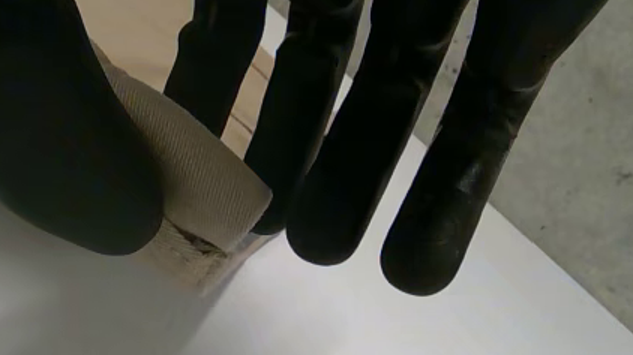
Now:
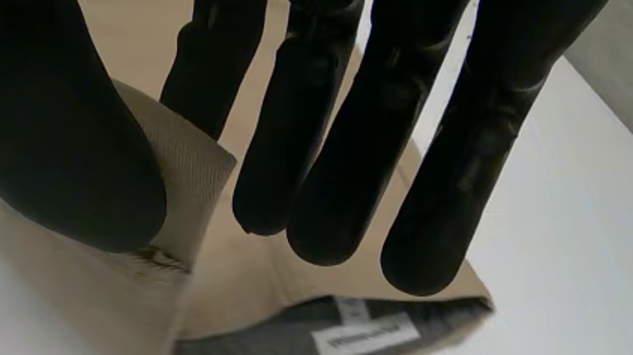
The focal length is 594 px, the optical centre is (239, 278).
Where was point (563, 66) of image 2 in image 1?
hidden
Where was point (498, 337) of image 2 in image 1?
out of view
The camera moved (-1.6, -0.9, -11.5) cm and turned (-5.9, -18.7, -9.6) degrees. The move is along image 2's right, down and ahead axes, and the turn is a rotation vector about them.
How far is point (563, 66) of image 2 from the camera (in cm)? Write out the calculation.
Match in image 1: hidden, so can't triangulate
Depth by eye ≈ 67.1 cm
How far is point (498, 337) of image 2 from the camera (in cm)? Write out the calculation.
Match in image 1: out of view, so can't triangulate
Depth by eye ≈ 36.7 cm
